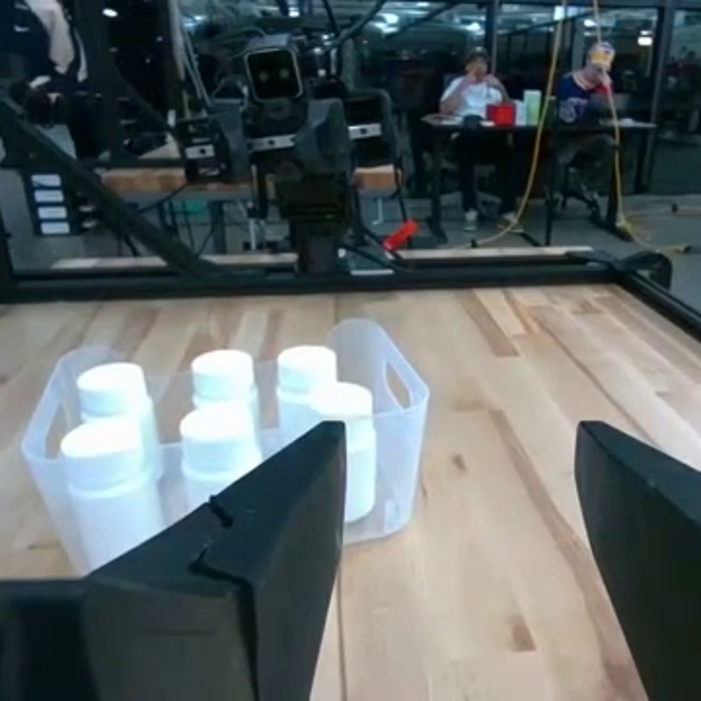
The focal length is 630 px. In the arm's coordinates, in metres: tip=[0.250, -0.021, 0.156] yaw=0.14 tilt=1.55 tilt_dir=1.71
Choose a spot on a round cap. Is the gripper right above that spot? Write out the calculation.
Round cap: pixel (110, 382)
Spot straight below the gripper: below the image
Gap right in the image ≈ -0.153 m
Gap up in the image ≈ 0.172 m
Image right, in the arm's axes = (cos(yaw), sin(yaw)) = (cos(0.14), sin(0.14)) = (0.990, 0.140)
Image up, in the arm's axes = (-sin(yaw), cos(yaw)) = (-0.140, 0.990)
Move = gap right × image right + gap up × image up = -0.153 × (0.990, 0.140) + 0.172 × (-0.140, 0.990) = (-0.176, 0.149) m
New position = tip + move = (0.250, -0.021) + (-0.176, 0.149) = (0.074, 0.128) m
Distance to move = √((-0.176)² + 0.149²) = 0.231 m
Lined up (within 0.02 m)? 0.231 ≥ 0.02, so no
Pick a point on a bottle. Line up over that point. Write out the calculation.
Bottle: pixel (113, 487)
Spot straight below the gripper: below the image
Gap right in the image ≈ -0.148 m
Gap up in the image ≈ 0.145 m
Image right, in the arm's axes = (cos(yaw), sin(yaw)) = (cos(0.14), sin(0.14)) = (0.990, 0.140)
Image up, in the arm's axes = (-sin(yaw), cos(yaw)) = (-0.140, 0.990)
Move = gap right × image right + gap up × image up = -0.148 × (0.990, 0.140) + 0.145 × (-0.140, 0.990) = (-0.167, 0.123) m
New position = tip + move = (0.250, -0.021) + (-0.167, 0.123) = (0.083, 0.102) m
Distance to move = √((-0.167)² + 0.123²) = 0.207 m
Lined up before the move (within 0.02 m)? 0.207 ≥ 0.02, so no
